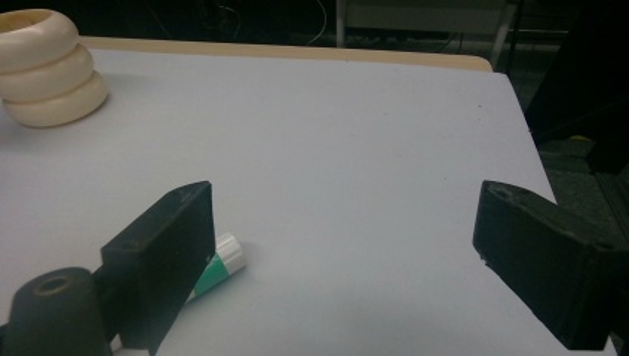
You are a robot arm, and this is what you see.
Relative to the camera, point (x=597, y=129) sits at a depth of 1.078 m.
The distance of point (x=304, y=281) from the stick seen at (x=218, y=267) is about 0.055 m.
Of point (x=292, y=227) and the stick seen at (x=218, y=267), the more distant from the viewpoint is point (x=292, y=227).
The estimated depth of point (x=384, y=227) from the camera is 0.235 m.
Of point (x=401, y=74) and point (x=91, y=200), the one in front from the camera's view is point (x=91, y=200).
Point (x=45, y=153) sits 0.322 m from the camera.
The vector from point (x=91, y=200) to point (x=384, y=227) has a length of 0.243 m.
The camera is separated from point (x=304, y=281) by 0.209 m.
